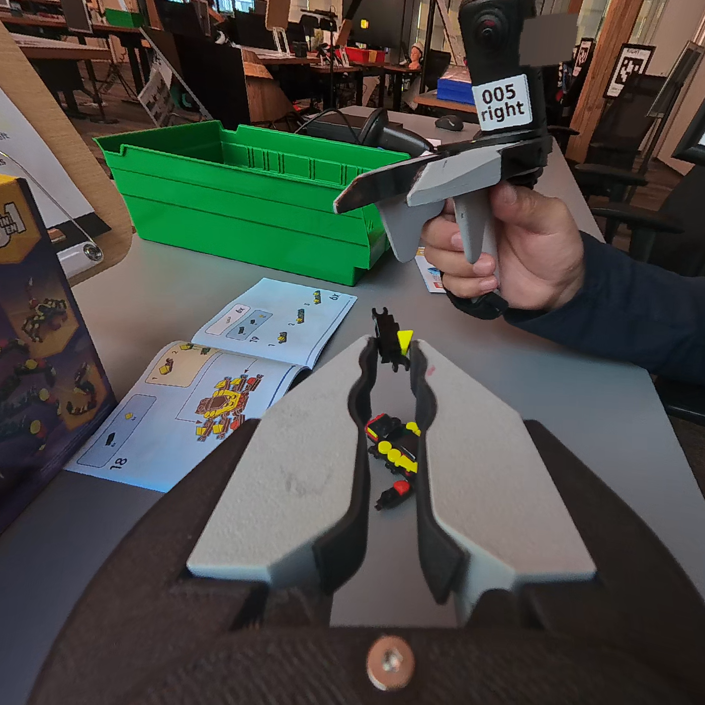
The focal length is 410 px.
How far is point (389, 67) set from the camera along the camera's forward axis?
5.103m

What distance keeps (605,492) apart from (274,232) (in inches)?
16.41

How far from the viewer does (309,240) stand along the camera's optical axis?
1.414 feet

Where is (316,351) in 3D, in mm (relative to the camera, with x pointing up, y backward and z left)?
(-1, -336, 26)

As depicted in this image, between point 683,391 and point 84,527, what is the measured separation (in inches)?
20.45

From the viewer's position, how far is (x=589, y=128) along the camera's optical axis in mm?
3048

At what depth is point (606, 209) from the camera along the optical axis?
3.090 ft

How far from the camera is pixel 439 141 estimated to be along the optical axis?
3.711 ft

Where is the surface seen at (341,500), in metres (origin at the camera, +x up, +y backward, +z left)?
(-0.028, -0.074, 0.001)

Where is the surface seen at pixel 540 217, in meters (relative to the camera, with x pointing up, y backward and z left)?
(0.087, -0.259, -0.125)

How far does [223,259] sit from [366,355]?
40.4 centimetres

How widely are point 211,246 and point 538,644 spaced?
49.3 cm

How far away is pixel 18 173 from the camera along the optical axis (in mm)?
297

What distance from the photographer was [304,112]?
4563 millimetres

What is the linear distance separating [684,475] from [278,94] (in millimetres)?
1114

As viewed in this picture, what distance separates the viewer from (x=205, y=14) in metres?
3.595

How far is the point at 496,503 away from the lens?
0.231 feet

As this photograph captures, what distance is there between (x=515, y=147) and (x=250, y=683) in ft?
0.816
